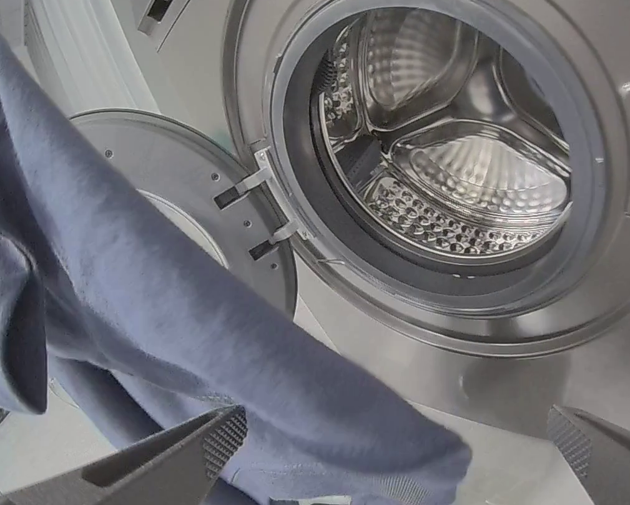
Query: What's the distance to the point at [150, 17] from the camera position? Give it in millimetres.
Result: 351 mm
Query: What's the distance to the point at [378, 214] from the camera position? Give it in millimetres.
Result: 456 mm
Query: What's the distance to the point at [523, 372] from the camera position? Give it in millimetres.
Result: 317 mm
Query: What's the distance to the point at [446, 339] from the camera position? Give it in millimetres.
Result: 378 mm
